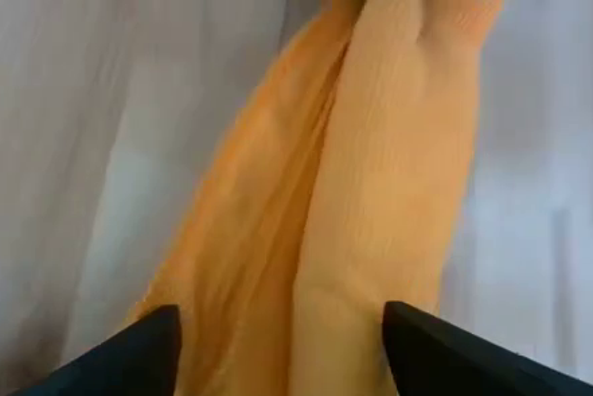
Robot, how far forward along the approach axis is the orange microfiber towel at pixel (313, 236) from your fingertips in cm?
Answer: 1.7 centimetres
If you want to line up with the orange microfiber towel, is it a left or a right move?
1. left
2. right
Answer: 2. right
